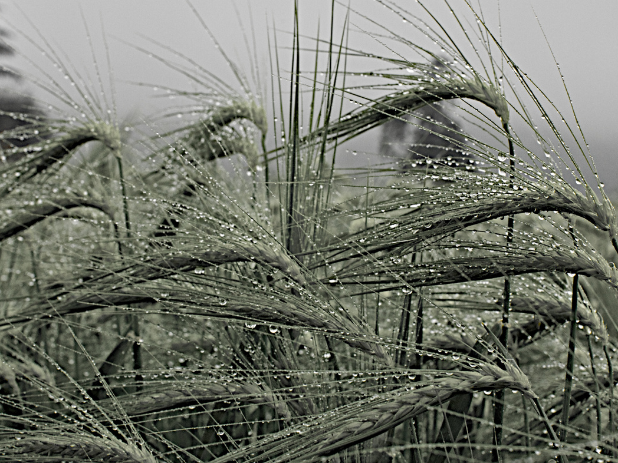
Question: When you look at this photo, can you tell me which of the two, the green stem at (x=569, y=360) or the curved barley stalk at (x=15, y=230), is positioned farther away from the camera that took it?
Answer: The curved barley stalk

